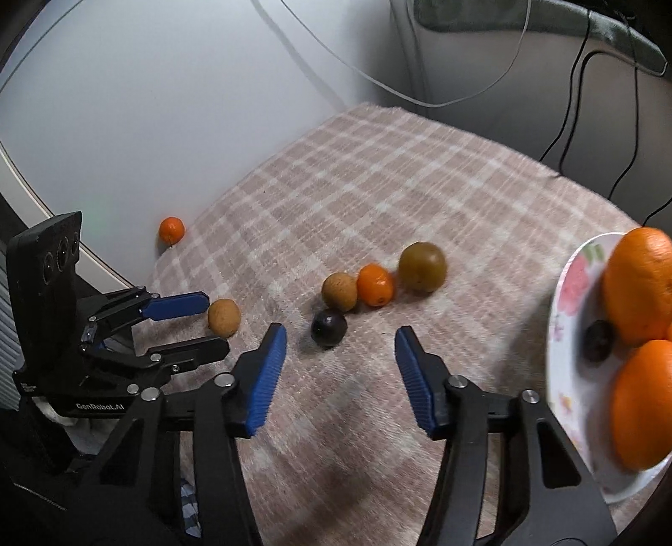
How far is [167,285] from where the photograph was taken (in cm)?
25.6

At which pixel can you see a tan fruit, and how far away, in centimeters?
(339,292), 16.4 centimeters

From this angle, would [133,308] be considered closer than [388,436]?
No

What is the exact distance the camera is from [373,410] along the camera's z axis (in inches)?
5.31

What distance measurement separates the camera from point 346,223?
22.3 cm

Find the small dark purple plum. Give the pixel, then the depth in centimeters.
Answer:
(329, 327), 15.3 centimeters

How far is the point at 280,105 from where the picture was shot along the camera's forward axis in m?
0.306

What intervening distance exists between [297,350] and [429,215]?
0.479 feet

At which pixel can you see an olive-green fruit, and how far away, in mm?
(423,266), 152 mm

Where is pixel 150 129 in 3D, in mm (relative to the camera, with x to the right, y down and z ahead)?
(-229, -172, 220)

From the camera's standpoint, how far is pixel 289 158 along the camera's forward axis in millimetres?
322

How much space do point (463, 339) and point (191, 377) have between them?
208 mm

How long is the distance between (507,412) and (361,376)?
9.8 cm

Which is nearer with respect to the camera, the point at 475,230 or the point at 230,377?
the point at 230,377

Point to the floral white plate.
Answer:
(565, 302)

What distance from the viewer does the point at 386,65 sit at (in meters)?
0.348

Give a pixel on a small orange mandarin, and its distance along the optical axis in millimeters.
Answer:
(375,284), 164 millimeters

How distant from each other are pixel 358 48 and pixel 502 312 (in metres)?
0.426

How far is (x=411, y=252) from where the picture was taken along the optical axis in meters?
0.158

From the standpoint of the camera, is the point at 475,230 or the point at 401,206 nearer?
the point at 475,230

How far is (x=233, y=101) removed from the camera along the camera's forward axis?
26.5 centimetres

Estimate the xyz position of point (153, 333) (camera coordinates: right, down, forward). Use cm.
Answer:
(-19.5, 6.6, 22.4)
